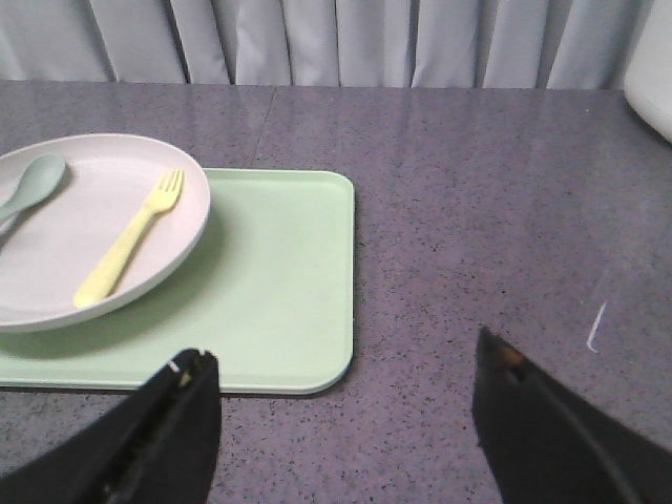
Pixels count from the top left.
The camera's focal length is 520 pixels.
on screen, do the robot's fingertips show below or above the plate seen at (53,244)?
The robot's fingertips appear below the plate seen at (53,244) in the image.
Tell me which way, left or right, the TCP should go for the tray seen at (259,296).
The answer is left.
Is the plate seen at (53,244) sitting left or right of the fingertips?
Confirmed: left.
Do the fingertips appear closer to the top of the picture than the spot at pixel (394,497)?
Yes.
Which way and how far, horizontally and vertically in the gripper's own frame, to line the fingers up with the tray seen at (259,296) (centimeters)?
Go 6.2 centimeters left and 11.3 centimeters down.
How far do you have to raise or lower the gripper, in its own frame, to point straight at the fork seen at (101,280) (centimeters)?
Move the gripper 10.4 centimeters down.
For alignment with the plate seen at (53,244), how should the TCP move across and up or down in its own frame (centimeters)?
Go 24.7 centimeters left and 9.1 centimeters down.
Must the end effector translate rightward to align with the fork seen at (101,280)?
No
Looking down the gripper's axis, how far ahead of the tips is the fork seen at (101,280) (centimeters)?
27.6 centimeters or so.
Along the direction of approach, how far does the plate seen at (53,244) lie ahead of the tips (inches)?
About 12.7 inches, forward only.
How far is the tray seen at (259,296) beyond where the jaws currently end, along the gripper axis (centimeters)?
Close to 26.5 centimeters.
